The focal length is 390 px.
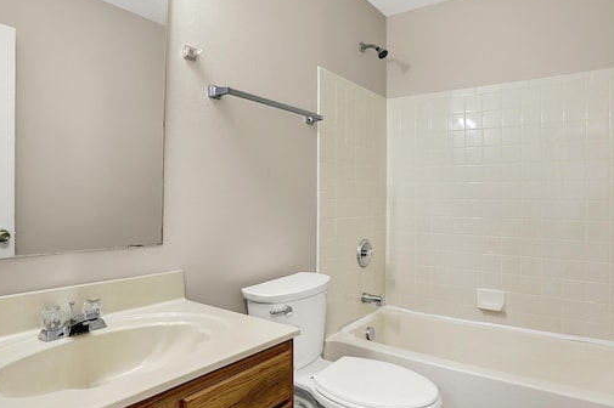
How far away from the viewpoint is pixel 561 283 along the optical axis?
81.9 inches

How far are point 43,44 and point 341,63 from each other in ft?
4.86

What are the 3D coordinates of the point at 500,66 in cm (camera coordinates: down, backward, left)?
(-83, -226, -116)

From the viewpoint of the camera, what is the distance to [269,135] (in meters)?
1.76

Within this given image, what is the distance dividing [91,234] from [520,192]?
2.14 meters

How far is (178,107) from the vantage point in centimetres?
141

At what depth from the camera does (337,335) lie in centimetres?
210

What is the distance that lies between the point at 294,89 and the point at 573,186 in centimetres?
160

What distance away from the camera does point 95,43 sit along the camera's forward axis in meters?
1.21

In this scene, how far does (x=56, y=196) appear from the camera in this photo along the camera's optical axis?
115 centimetres

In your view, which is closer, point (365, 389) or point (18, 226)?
point (18, 226)

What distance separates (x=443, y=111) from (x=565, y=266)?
1.17 metres

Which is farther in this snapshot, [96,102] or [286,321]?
[286,321]

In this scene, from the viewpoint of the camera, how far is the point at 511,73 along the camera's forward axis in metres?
2.22

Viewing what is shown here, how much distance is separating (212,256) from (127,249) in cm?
33

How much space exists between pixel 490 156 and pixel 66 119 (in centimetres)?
212

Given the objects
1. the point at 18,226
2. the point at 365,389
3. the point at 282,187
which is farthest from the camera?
the point at 282,187

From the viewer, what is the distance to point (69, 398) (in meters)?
0.72

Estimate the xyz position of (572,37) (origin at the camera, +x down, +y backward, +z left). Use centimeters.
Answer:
(-93, -205, -147)

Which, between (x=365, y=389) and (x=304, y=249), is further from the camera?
(x=304, y=249)

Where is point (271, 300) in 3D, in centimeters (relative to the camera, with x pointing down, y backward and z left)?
(37, -152, 13)

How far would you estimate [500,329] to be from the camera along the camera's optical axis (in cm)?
220

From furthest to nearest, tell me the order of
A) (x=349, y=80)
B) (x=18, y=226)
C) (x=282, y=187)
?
(x=349, y=80) > (x=282, y=187) > (x=18, y=226)
